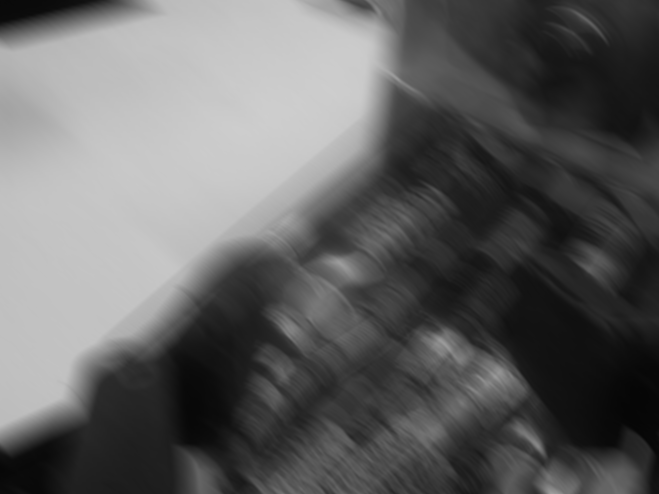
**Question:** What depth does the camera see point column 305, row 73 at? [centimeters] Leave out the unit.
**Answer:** 36.8

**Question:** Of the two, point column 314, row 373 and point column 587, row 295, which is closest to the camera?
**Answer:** point column 587, row 295

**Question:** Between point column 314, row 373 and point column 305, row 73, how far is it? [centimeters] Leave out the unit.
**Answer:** 30.5

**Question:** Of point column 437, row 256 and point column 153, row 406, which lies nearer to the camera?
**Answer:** point column 153, row 406

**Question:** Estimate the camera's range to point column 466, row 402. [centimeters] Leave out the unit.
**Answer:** 11.7

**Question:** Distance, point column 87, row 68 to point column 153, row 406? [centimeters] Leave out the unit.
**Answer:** 38.7

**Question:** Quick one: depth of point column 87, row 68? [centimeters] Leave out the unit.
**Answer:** 36.4

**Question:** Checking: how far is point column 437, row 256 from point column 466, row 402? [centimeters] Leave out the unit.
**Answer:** 4.5

